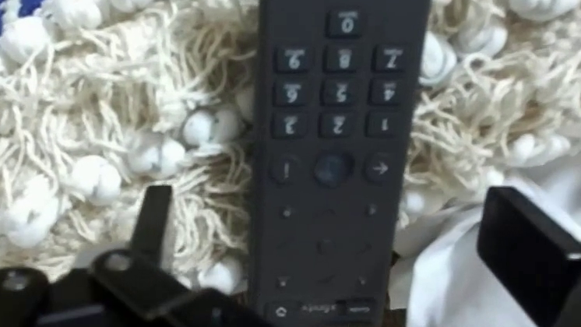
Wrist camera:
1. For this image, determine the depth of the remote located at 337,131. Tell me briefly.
Approximately 6.4 inches.
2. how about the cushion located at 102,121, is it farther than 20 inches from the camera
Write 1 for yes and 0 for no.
0
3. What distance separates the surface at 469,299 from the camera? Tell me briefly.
Looks like 8.9 inches.
